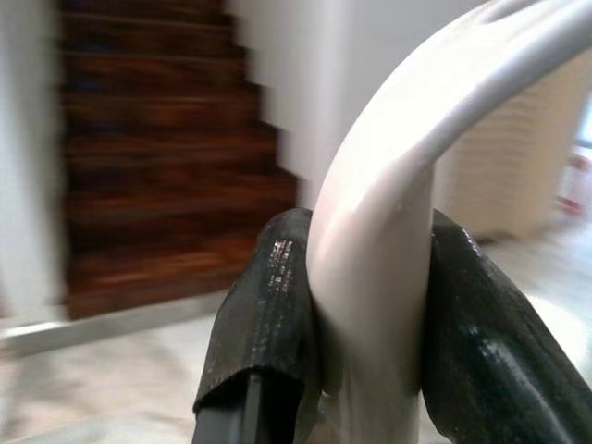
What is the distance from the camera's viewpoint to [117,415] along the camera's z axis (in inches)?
36.90

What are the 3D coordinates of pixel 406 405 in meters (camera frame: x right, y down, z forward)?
(0.021, 0.036, 0.070)

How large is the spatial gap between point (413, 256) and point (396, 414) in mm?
35

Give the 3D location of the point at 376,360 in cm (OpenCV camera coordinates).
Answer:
(1.3, 2.4, 6.2)

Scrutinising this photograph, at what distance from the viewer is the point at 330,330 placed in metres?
0.061

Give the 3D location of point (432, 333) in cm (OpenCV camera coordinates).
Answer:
(2.2, 1.9, 6.1)

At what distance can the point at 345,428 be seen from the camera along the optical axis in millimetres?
72

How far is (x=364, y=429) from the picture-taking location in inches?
2.84

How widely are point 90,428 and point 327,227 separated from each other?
1.121 m

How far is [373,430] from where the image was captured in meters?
0.072

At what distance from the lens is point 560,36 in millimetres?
58

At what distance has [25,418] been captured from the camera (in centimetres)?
92.9

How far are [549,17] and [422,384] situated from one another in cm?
6.4

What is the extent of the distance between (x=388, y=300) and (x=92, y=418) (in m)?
1.133

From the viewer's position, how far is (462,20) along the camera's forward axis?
68 millimetres

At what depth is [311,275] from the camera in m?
0.061

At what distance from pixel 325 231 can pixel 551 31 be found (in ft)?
0.154
